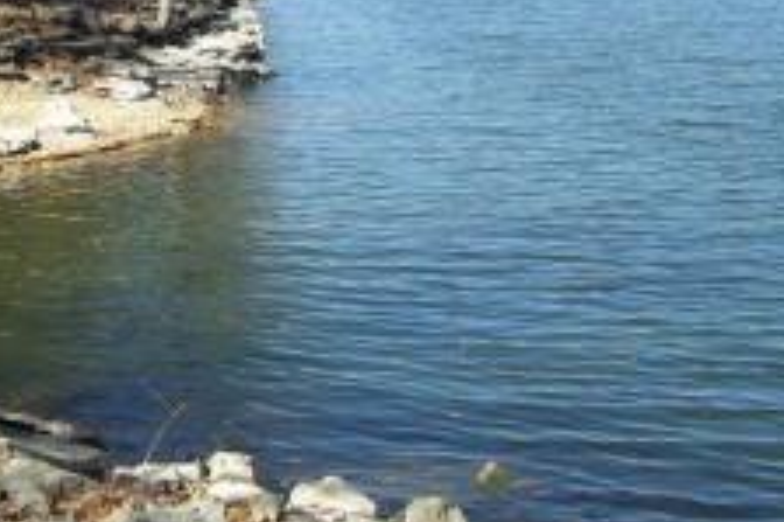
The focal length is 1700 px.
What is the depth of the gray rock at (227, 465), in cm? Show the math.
Edges: (204, 466), (255, 466)
True span: about 35.1 cm
Span in the image = 255 - 204 = 51 px
Depth = focal length * true span / span in the image = 1700 * 35.1 / 51 = 1170.0 cm
